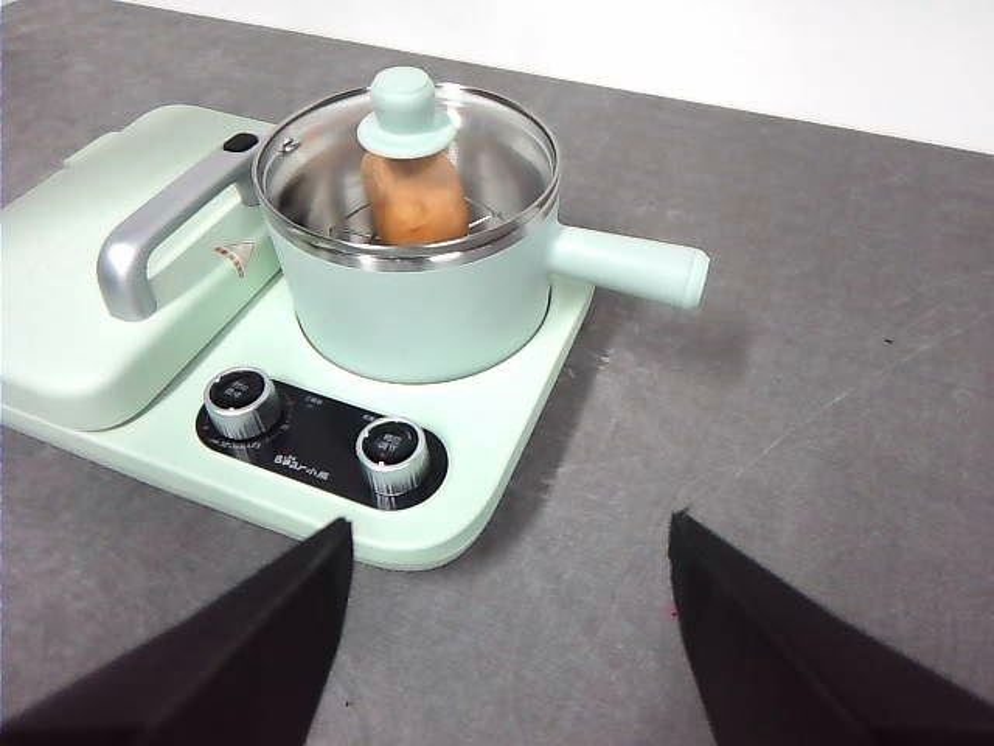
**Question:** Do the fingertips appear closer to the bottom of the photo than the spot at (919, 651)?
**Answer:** no

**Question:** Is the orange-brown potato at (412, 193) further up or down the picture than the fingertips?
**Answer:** up

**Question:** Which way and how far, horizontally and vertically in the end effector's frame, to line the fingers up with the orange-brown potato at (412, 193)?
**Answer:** left 5.0 cm, up 2.7 cm

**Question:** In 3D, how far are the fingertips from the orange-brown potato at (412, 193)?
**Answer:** 27.1 cm

